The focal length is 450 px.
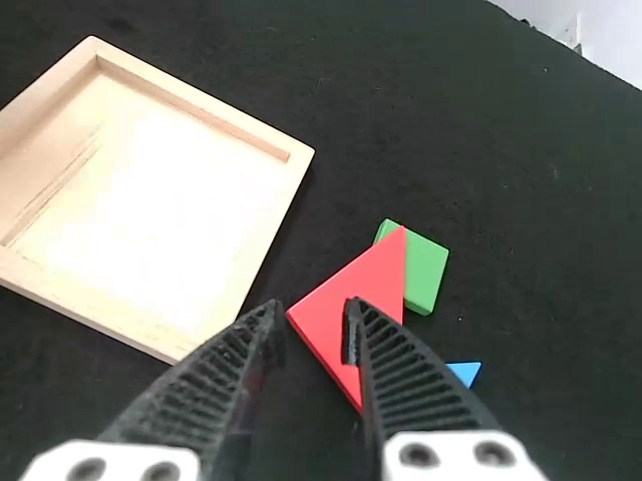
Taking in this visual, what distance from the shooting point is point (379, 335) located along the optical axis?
113 millimetres

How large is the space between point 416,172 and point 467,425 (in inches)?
6.93

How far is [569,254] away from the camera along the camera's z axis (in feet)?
0.830

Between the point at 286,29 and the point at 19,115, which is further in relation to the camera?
the point at 286,29

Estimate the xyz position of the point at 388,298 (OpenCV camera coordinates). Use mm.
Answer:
(30, 26, 185)

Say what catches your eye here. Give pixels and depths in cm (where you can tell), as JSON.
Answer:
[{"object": "tray", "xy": [149, 211], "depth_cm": 18.6}, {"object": "small blue triangle", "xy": [463, 373]}, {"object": "green square", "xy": [420, 271], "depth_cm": 19.7}, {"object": "red triangle", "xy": [357, 297]}]

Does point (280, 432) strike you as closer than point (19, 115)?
Yes

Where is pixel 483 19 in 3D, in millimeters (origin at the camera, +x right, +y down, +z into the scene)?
(122, -156, 334)

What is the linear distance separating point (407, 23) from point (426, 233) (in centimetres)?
15.8

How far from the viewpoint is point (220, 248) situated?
18.8cm

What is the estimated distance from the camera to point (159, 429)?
83mm

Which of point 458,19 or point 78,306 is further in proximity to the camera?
point 458,19

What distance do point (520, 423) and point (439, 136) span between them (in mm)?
154

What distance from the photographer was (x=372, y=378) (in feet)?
0.324

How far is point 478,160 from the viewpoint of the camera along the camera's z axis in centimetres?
26.5

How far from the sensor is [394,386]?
9.5cm

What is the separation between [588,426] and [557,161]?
0.157 m

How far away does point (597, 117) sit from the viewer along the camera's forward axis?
323 mm
